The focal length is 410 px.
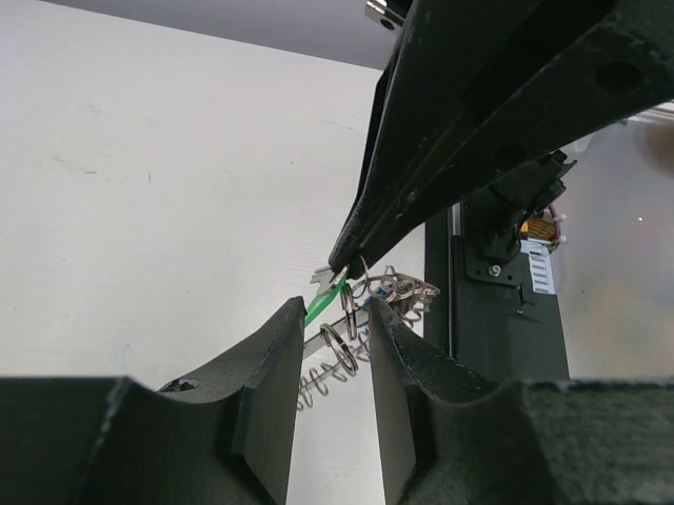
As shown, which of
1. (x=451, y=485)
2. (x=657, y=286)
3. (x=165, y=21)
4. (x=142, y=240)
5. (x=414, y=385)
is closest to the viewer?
(x=451, y=485)

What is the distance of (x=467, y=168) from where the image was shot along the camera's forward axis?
117mm

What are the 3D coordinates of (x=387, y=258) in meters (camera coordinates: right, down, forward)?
(0.058, -0.001, 0.498)

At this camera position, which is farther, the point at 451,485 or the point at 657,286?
the point at 657,286

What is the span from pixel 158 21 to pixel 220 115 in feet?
0.89

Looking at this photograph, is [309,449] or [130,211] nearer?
[309,449]

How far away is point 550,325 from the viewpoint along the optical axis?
48.2 centimetres

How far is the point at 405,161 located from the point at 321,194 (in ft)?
1.34

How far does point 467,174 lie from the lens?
11.8 cm

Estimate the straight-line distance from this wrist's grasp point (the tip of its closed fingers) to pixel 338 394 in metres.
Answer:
0.29

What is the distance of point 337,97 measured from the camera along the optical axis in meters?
0.61

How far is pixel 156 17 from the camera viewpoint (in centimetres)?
67.7

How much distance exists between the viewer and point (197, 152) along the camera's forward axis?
0.53 m

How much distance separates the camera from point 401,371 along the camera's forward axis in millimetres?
83

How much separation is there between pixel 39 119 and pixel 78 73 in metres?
0.09

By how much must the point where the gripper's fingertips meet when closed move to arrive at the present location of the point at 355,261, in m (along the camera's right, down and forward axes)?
(0.008, -0.016, 0.009)

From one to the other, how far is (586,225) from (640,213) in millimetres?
101

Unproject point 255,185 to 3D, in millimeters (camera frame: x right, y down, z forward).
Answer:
(-105, -92, 518)

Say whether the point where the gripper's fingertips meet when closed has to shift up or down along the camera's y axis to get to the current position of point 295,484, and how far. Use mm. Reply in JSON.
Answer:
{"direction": "down", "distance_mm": 188}

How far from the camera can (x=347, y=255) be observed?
157 mm

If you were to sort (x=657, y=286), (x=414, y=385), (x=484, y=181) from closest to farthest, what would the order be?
(x=414, y=385) < (x=484, y=181) < (x=657, y=286)

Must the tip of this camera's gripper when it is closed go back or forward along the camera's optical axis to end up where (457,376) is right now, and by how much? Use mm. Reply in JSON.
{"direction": "back", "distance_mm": 70}

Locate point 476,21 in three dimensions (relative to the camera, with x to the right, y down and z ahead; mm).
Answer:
(29, -50, 86)

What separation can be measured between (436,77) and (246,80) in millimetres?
569

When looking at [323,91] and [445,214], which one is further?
[323,91]

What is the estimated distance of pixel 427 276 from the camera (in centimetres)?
50.0

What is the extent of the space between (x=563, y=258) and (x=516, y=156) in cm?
49.2
